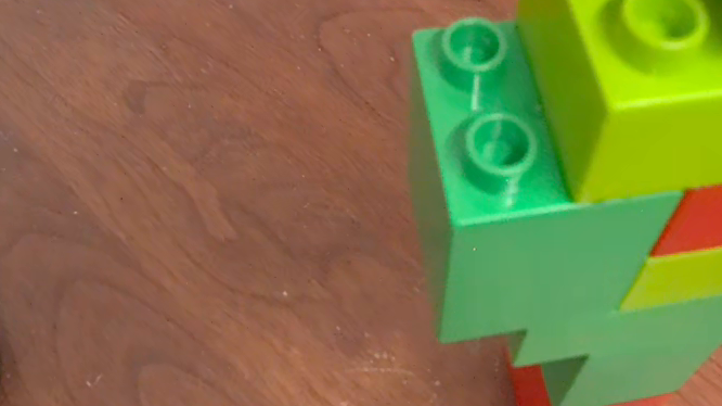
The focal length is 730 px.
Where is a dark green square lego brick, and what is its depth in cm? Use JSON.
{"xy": [532, 257], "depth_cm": 9.7}
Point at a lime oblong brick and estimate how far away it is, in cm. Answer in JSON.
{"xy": [677, 103], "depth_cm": 7.6}
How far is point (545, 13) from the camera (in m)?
0.09
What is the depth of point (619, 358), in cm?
14.1
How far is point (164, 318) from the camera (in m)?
0.22
